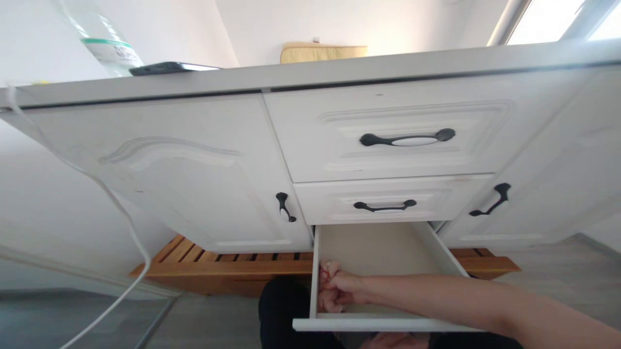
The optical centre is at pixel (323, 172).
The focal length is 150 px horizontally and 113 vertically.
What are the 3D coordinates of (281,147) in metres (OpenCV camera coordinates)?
(-0.069, -0.055, 0.248)

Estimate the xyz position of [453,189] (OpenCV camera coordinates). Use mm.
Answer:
(275, 48, 318)

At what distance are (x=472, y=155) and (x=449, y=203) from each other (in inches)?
7.01

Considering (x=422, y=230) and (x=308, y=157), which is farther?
(x=422, y=230)

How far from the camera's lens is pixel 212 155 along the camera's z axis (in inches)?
10.26

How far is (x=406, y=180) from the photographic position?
0.978ft

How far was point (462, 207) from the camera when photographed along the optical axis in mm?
368

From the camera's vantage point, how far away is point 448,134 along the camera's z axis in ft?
0.73

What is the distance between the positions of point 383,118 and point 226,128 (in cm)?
22.8

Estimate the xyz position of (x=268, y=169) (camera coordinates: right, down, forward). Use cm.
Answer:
(-10.4, -0.7, 28.4)

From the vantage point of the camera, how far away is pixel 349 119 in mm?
213

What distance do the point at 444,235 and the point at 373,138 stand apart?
523 mm

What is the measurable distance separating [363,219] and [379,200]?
12.1cm

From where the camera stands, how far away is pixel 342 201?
0.36m

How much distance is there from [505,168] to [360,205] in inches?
11.36

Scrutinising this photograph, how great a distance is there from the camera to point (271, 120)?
21.5cm

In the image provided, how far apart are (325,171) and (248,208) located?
0.25 meters

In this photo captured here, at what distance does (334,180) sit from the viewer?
30.6cm

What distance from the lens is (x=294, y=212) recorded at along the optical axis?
0.39 m
